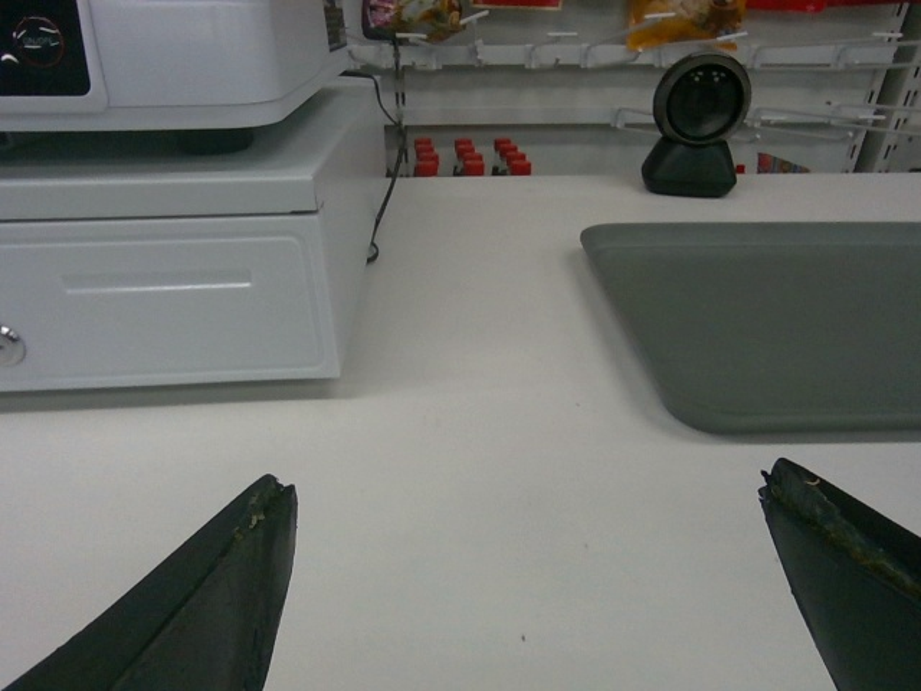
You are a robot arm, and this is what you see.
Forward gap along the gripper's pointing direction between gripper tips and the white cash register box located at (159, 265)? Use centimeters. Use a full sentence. The gripper's remaining advance to be level with the white cash register box located at (159, 265) is 15.4 cm.
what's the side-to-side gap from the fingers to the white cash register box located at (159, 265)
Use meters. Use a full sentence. The lateral move that lines the hand up with the white cash register box located at (159, 265) is 0.138 m left.
